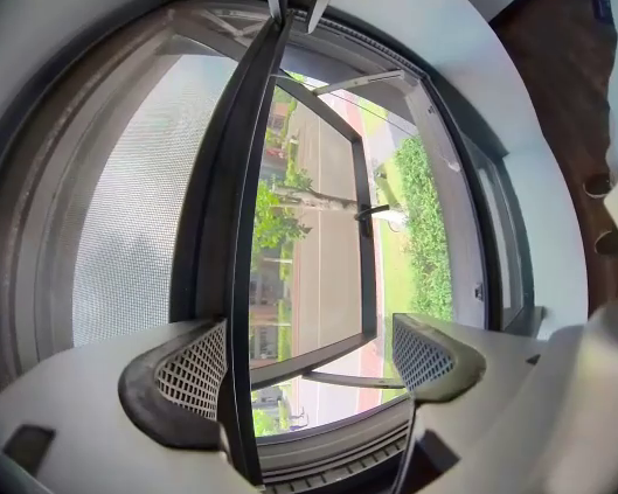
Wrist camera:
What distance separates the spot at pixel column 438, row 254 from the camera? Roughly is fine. 284 centimeters
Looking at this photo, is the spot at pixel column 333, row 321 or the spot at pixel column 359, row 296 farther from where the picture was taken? the spot at pixel column 359, row 296
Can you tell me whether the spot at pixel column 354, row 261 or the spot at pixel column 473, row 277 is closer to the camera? the spot at pixel column 473, row 277
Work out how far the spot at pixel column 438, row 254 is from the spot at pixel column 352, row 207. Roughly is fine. 320 centimeters
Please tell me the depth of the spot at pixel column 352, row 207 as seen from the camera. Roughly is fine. 59 centimeters
